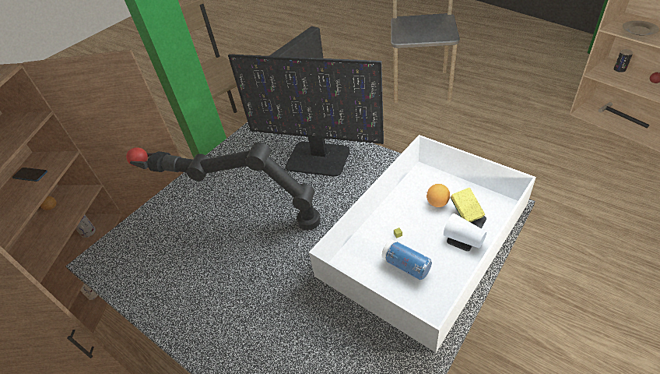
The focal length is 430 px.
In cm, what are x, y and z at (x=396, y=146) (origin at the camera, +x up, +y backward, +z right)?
(26.6, -281.7, 43.3)

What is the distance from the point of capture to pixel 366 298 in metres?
1.148

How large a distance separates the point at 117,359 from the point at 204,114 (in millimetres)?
1197

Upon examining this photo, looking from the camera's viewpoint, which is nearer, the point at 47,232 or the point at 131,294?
the point at 131,294

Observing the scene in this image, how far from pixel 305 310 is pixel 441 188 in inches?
22.26

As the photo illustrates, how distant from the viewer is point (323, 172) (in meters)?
1.588

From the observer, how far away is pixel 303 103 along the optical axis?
1.480 meters

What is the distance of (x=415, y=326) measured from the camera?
1.073m

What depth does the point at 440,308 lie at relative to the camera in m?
1.168

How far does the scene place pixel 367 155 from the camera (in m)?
1.643

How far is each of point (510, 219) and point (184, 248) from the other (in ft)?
3.318

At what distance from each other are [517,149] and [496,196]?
1406mm

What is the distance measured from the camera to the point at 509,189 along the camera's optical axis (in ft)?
4.585

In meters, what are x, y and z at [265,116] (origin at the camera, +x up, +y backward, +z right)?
(0.256, -1.572, -0.233)

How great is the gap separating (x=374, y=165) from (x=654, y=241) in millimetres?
1542

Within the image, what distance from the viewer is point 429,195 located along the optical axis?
138.7cm

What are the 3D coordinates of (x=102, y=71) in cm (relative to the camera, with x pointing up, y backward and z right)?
(46.1, -173.0, -90.9)

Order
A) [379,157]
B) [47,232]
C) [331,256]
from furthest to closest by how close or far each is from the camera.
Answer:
1. [47,232]
2. [379,157]
3. [331,256]

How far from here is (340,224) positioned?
4.204ft

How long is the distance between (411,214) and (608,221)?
1.420 metres

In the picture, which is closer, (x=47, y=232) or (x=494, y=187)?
(x=494, y=187)

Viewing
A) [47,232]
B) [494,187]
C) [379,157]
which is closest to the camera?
[494,187]

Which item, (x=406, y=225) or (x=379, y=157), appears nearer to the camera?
(x=406, y=225)
